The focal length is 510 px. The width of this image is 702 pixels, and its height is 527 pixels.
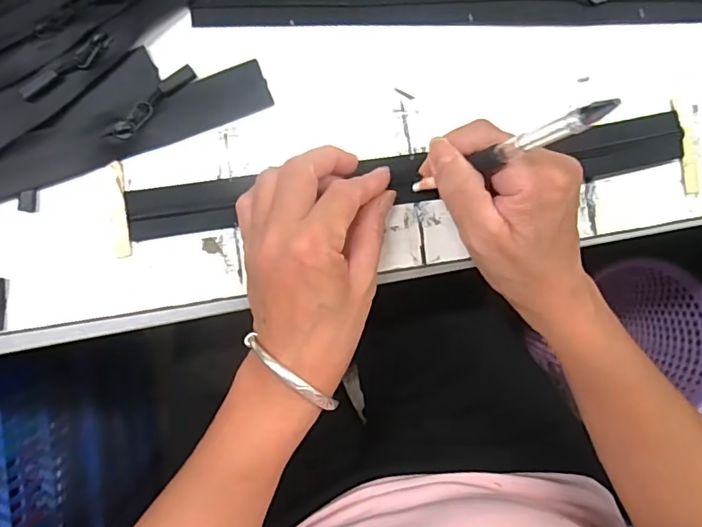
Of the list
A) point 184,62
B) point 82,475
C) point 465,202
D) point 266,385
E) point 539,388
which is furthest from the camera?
point 82,475

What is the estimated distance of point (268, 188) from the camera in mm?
282

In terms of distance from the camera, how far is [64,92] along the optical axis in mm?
303

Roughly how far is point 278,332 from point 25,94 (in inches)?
8.02

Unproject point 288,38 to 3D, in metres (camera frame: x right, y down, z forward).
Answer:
(-0.039, -0.143, 0.316)

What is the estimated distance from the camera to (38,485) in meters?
0.64

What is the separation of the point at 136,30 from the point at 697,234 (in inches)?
36.70

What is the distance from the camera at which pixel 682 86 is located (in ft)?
1.09

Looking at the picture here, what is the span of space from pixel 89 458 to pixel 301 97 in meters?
0.66

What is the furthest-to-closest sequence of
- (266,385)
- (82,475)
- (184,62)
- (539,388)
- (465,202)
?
(82,475)
(539,388)
(184,62)
(266,385)
(465,202)

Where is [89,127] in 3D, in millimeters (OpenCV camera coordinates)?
(-156, -82, 302)

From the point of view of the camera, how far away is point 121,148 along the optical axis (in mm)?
308

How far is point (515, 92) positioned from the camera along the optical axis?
322 mm

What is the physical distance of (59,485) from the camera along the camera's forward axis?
67.8cm

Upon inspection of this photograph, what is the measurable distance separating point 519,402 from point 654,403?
0.14 m

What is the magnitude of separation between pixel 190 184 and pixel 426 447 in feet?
0.91

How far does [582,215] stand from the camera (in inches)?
12.90

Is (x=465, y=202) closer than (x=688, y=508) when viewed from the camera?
Yes

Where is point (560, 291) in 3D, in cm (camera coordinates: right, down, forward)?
(11.5, 1.5, 27.9)

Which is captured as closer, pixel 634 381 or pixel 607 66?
pixel 634 381

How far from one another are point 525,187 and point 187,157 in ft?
0.66

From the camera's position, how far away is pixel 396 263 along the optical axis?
32.1cm

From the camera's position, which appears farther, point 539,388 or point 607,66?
point 539,388
